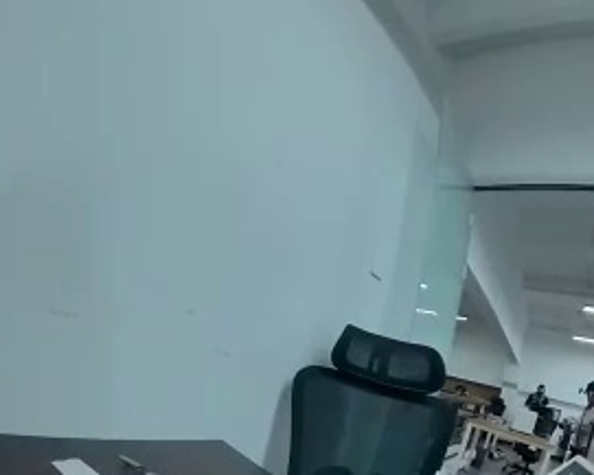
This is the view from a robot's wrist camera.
point <367, 160> distance from viewpoint - 1.37 meters.
camera-to-point <150, 379> distance - 0.64 meters.
depth to point <360, 60> - 1.39 meters.
distance point <367, 160> to point <360, 60> - 0.43 meters.
